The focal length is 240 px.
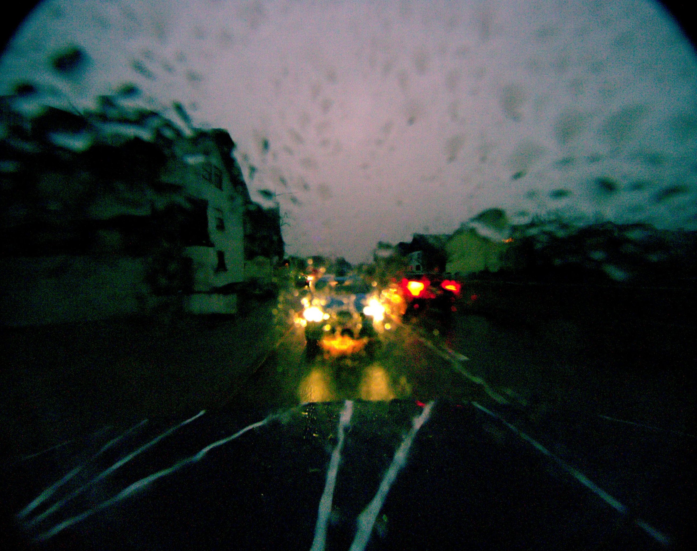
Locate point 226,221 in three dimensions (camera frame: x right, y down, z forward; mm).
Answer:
(-8854, -4040, 17550)

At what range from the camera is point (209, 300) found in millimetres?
8163

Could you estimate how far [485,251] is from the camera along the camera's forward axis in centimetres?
3655

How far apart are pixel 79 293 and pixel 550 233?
38.6 m

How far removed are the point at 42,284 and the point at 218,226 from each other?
9532mm

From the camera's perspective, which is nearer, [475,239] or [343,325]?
[343,325]

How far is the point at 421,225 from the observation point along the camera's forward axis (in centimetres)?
5520

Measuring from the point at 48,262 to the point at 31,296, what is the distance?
116 centimetres

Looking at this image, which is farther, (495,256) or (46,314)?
(495,256)

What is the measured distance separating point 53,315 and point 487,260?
41645 millimetres

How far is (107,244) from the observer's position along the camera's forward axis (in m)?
7.75

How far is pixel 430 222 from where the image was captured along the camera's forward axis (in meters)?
57.3

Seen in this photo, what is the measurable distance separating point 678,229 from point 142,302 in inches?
3119

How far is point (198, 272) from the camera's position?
1130cm

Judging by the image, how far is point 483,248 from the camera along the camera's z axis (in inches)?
1454

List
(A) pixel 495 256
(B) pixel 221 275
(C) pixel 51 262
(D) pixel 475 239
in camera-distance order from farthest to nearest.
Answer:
(D) pixel 475 239 → (A) pixel 495 256 → (B) pixel 221 275 → (C) pixel 51 262

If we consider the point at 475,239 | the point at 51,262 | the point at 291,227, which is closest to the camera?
the point at 51,262

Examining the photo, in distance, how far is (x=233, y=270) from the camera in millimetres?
18662

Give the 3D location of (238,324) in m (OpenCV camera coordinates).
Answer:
(-3.82, 1.57, 8.37)

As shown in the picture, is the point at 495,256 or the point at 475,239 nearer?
the point at 495,256

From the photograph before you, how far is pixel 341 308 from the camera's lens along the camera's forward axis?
218 inches

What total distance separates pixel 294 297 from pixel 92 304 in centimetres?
1141

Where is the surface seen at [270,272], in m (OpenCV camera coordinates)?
(-9.39, -0.70, 29.15)
